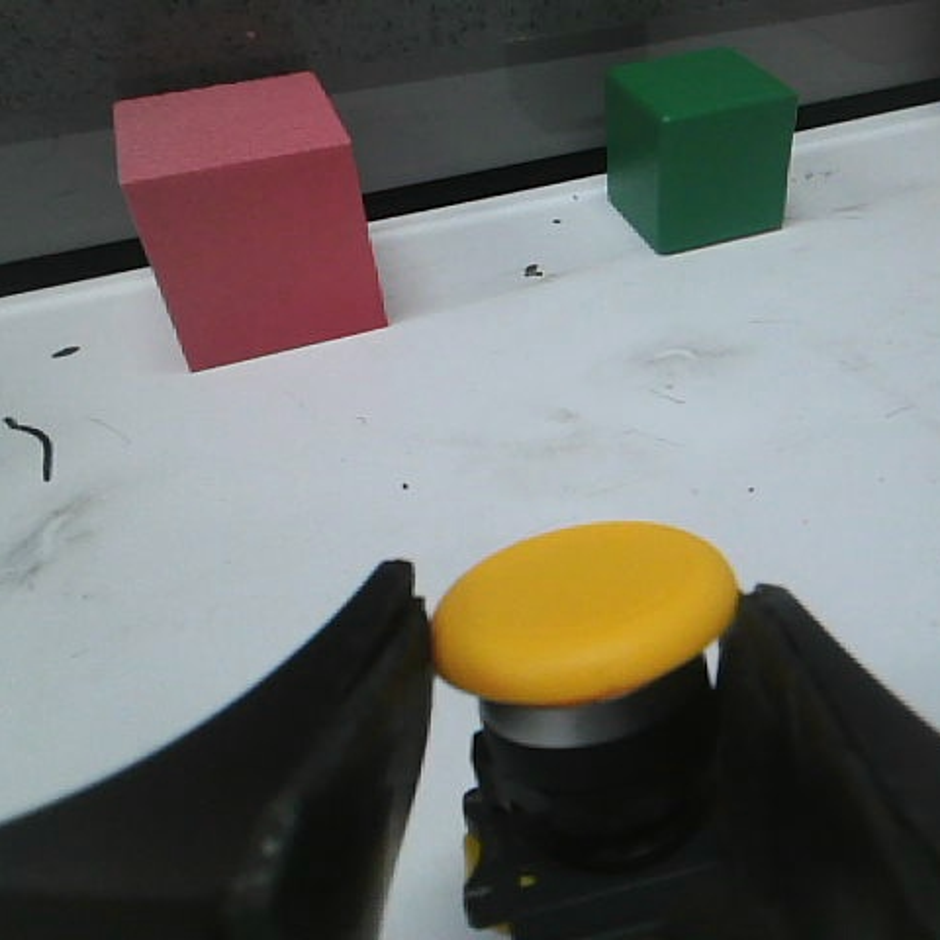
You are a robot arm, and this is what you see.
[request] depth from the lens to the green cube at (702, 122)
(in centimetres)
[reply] Around 30.4 centimetres
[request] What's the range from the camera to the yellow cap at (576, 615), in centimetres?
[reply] Around 10.7 centimetres
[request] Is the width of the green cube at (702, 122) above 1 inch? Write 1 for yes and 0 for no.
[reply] 1
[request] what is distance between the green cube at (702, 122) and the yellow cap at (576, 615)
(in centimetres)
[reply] Around 23.2 centimetres
